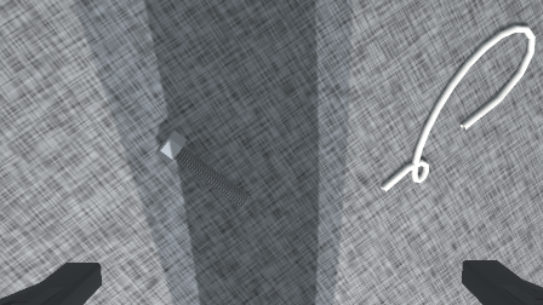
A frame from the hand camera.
Looking down the gripper's axis, the fingertips are behind the bolt by 13.8 centimeters.
Measured in the wrist cam image, the bolt's vertical distance from the end effector's aim line is 0.8 centimeters up.
Moving straight along its axis, the tool tip reaches the level of point 286,40 after 15.7 centimeters.
To be in line with point 286,40, the fingertips should slide 0.3 centimeters right.
Seen from the wrist camera, the bolt is offset from the fingertips by 5.0 centimeters left.
